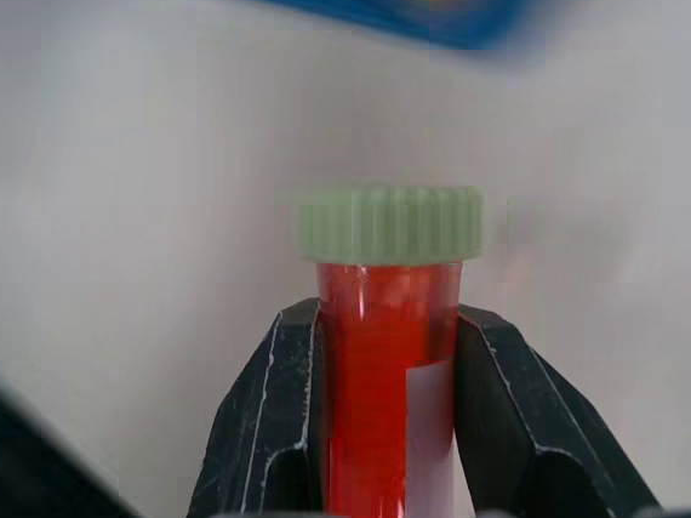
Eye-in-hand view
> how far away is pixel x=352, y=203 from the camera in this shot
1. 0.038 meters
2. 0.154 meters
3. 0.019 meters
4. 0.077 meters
4
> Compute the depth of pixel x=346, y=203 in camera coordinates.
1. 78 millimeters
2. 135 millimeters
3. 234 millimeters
1
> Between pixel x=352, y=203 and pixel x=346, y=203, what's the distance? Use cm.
0.1 centimeters.
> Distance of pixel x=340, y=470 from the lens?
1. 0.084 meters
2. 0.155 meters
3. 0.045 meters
1
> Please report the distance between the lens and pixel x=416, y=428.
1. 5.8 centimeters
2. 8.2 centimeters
2
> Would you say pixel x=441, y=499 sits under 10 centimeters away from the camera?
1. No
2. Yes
2
